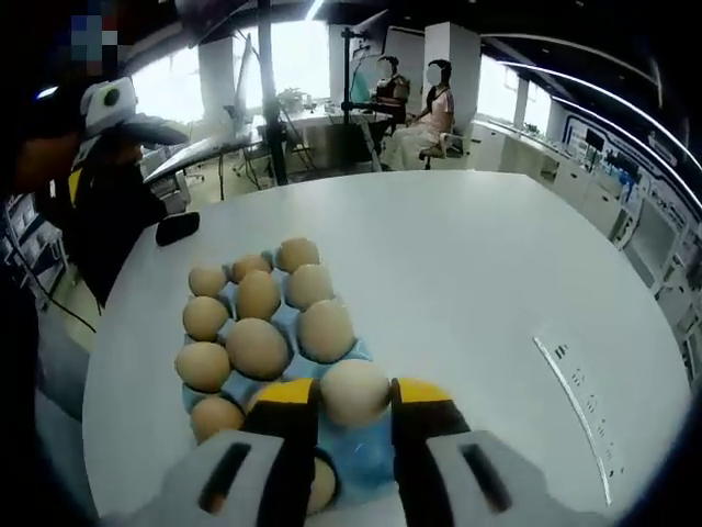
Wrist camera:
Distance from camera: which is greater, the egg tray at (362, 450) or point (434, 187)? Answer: point (434, 187)
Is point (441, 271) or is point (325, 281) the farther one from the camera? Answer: point (441, 271)
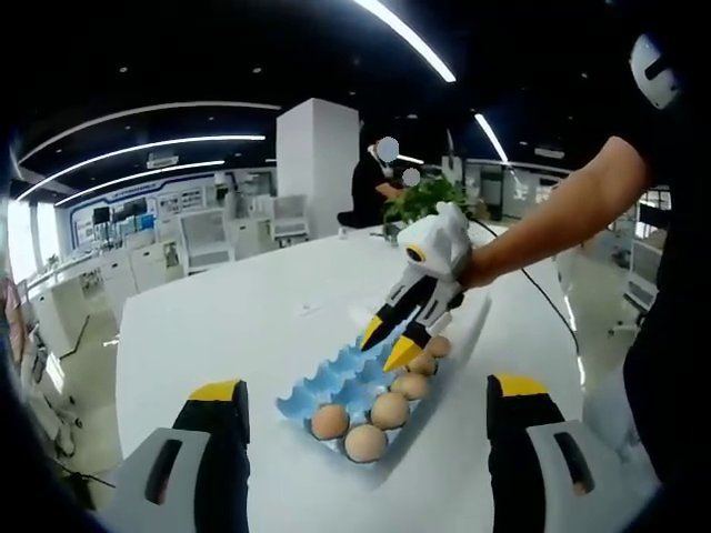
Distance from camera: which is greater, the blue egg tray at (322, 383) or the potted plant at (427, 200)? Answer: the potted plant
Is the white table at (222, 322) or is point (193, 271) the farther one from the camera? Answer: point (193, 271)
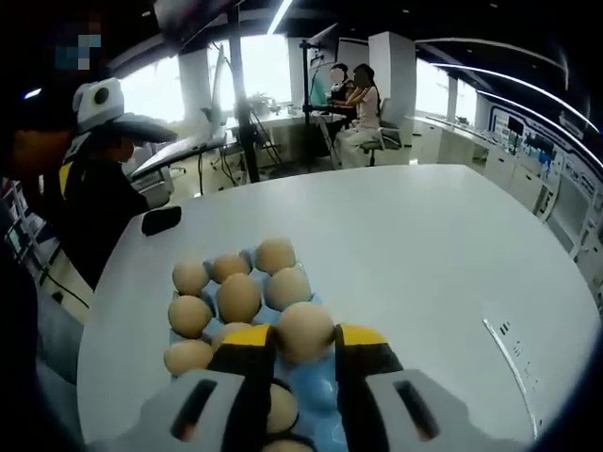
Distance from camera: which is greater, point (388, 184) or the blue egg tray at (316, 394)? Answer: point (388, 184)
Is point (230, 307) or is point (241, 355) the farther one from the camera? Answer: point (230, 307)
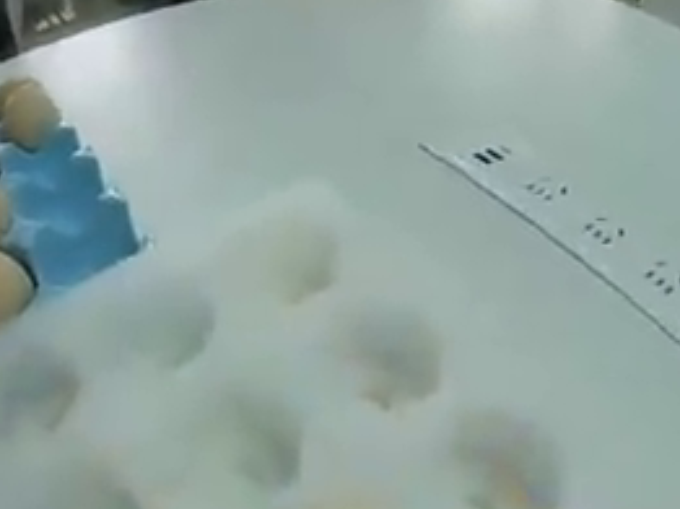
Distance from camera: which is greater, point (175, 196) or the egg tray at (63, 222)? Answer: point (175, 196)
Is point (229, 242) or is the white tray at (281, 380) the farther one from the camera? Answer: point (229, 242)
